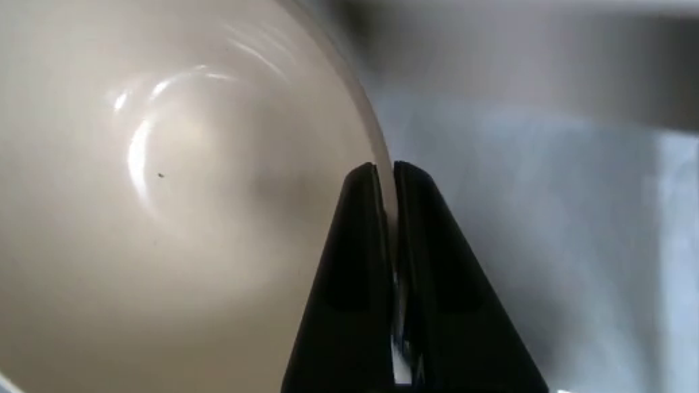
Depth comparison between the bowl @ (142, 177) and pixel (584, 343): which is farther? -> pixel (584, 343)
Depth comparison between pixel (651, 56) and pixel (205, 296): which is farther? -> pixel (651, 56)
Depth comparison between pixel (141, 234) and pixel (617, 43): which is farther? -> pixel (617, 43)
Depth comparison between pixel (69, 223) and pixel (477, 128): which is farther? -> pixel (477, 128)
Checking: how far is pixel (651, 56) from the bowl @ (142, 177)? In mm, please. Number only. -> 518
